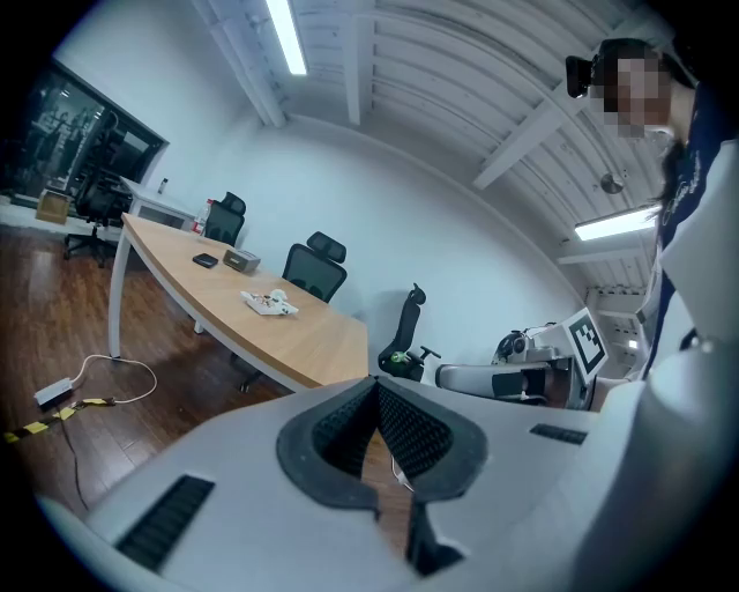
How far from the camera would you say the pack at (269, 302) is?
49.2 cm
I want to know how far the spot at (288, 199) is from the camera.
181.0 cm
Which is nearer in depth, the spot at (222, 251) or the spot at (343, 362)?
the spot at (343, 362)
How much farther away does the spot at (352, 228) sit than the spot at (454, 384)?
171.5 cm
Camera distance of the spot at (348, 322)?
95.4 cm
